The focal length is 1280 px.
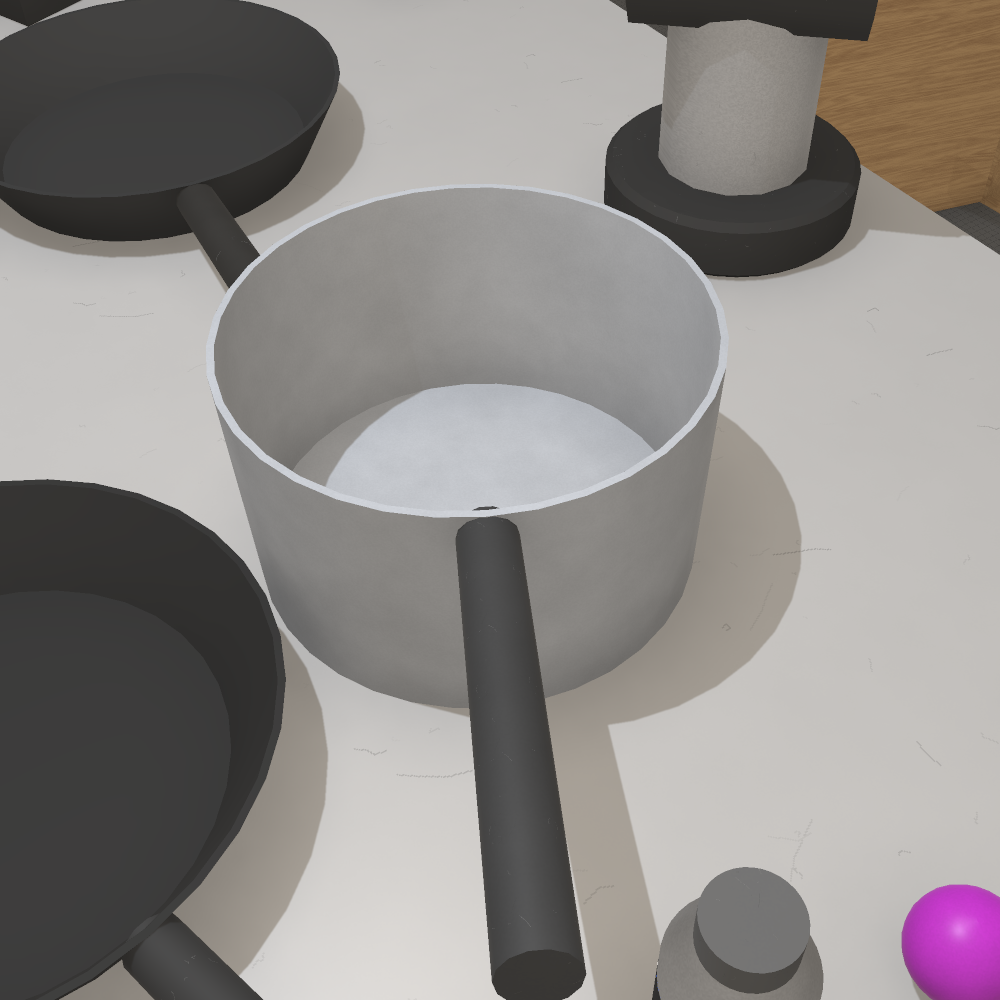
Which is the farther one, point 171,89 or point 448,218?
point 171,89

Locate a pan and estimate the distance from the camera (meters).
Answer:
(160, 119), 0.822 meters

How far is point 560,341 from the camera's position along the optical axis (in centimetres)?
60.8

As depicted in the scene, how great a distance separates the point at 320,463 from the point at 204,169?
27.4cm

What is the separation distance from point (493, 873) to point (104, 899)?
20.3 centimetres

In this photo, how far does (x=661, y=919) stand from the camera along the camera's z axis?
447 mm

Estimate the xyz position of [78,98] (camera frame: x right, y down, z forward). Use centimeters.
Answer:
(-27.8, -26.5, 84.3)

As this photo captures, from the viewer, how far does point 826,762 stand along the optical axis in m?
0.49

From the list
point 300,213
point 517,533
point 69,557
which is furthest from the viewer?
point 300,213

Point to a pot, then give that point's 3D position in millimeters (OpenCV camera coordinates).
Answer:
(470, 411), at (-14, -43, 624)

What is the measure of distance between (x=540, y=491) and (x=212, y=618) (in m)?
0.16

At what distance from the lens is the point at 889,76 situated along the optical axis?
5.278 ft

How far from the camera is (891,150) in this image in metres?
1.69

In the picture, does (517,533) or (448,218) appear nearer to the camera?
(517,533)

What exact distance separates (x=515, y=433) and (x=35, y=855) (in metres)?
0.28

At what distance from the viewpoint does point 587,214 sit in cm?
55.2

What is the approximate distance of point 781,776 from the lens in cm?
48.5

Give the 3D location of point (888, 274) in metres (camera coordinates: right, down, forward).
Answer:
(0.212, -0.123, 0.698)

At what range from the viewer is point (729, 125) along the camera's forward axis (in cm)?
66.3
